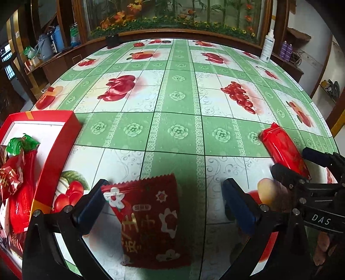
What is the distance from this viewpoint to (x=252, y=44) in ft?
2.660

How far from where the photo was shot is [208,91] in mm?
198

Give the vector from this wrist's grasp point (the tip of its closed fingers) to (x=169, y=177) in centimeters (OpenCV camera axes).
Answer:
(0.3, -0.9, -3.8)

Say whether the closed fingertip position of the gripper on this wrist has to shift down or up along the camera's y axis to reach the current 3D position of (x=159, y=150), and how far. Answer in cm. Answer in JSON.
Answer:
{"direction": "up", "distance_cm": 2.5}

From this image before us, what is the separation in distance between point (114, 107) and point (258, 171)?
0.203 metres

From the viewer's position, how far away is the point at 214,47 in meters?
0.394

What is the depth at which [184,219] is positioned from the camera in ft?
0.314

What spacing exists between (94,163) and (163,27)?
128.3 centimetres

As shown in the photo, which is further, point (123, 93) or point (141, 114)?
point (123, 93)

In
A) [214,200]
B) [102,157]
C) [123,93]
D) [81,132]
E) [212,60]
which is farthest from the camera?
[212,60]

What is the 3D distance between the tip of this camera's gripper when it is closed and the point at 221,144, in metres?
0.069

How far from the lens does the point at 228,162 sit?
12.5 centimetres

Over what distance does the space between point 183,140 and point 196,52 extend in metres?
0.337

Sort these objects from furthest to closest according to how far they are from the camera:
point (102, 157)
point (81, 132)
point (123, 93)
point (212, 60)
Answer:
point (212, 60), point (123, 93), point (81, 132), point (102, 157)

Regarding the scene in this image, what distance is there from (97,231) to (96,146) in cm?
9.4

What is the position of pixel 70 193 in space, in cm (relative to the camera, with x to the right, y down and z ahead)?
(-9.9, 5.5, 10.4)

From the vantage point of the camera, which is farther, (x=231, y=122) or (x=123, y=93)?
(x=123, y=93)

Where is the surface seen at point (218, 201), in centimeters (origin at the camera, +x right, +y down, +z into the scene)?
(4.7, 5.4, 10.3)

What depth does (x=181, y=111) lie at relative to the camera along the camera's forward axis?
6.65 inches

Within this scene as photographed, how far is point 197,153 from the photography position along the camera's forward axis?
133 mm

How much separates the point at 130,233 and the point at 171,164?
0.244 feet

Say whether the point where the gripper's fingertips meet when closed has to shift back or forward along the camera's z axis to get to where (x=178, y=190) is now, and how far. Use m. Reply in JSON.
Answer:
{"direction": "back", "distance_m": 0.020}

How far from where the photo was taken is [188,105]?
0.177 metres

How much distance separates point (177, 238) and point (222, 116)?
0.496 ft

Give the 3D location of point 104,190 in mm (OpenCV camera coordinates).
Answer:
(-45, 36, 86)

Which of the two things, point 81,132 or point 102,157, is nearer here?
point 102,157

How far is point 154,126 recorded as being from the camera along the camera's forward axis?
0.155 meters
